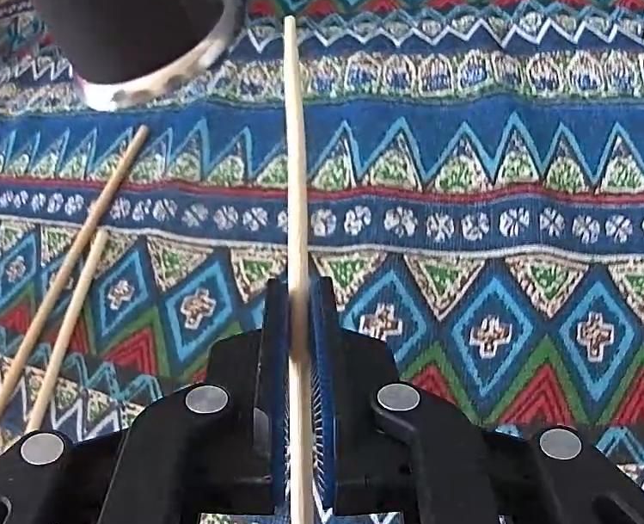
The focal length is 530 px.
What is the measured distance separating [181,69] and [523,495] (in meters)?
0.27

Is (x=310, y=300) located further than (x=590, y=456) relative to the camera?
Yes

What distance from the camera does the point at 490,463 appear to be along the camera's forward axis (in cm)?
7.9

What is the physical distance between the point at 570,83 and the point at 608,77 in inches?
0.76

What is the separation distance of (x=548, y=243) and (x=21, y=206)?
260 mm

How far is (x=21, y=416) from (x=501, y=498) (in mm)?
194

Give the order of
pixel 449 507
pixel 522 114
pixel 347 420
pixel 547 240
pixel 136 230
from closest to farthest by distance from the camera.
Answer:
pixel 449 507 < pixel 347 420 < pixel 547 240 < pixel 522 114 < pixel 136 230

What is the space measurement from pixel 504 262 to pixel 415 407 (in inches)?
4.36

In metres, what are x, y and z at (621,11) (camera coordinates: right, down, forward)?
(0.163, -0.124, 0.226)

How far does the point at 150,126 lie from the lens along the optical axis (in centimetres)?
26.2

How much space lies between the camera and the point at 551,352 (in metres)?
0.16

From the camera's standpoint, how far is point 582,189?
0.19 m

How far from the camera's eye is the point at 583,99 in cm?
20.6

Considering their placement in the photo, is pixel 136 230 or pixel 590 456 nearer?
pixel 590 456

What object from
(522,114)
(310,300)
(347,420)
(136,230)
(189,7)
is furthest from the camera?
(189,7)

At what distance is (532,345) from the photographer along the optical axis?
16.4 centimetres

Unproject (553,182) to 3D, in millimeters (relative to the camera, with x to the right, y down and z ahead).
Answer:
(90, -28, 190)

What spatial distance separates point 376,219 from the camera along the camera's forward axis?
0.20 meters

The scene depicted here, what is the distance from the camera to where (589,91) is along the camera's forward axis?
208 millimetres

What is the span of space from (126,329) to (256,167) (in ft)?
0.30

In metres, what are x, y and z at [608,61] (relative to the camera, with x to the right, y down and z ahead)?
(0.136, -0.087, 0.208)

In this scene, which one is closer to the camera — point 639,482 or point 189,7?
point 639,482

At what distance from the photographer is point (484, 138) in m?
0.21
